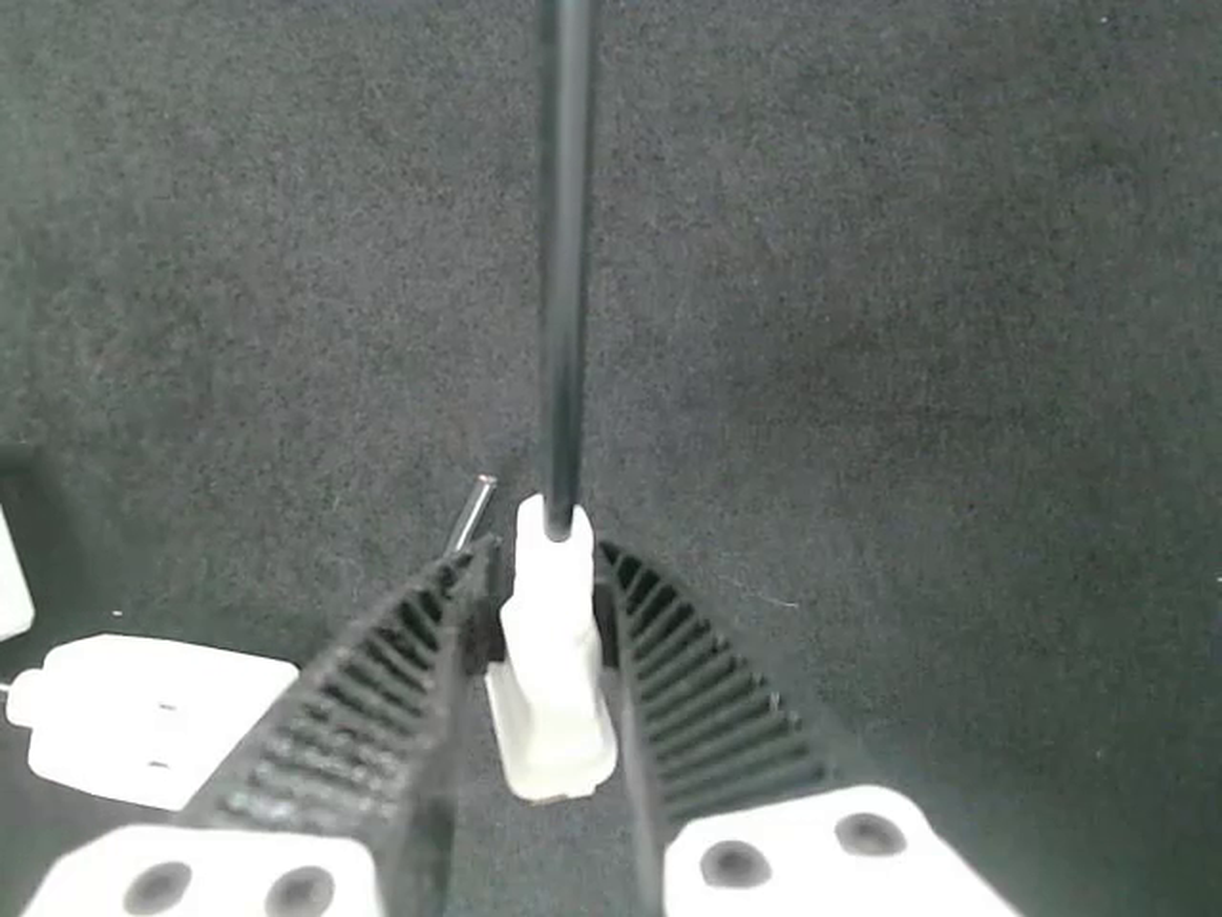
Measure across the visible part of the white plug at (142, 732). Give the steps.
Real size ≈ 3.3 cm
Opposite edges: (129, 802), (161, 641)
Apparent size = √((161 − 129)² + (802 − 641)²) = 164 px
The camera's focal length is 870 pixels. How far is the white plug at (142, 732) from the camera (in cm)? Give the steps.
Distance = focal length × real size ÷ apparent size = 870 × 3.3 ÷ 164 = 17.5 cm
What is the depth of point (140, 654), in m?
0.185
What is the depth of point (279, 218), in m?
0.197
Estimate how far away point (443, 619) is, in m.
0.108
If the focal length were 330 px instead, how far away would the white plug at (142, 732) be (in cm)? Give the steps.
Distance = focal length × real size ÷ apparent size = 330 × 3.3 ÷ 164 = 6.6 cm
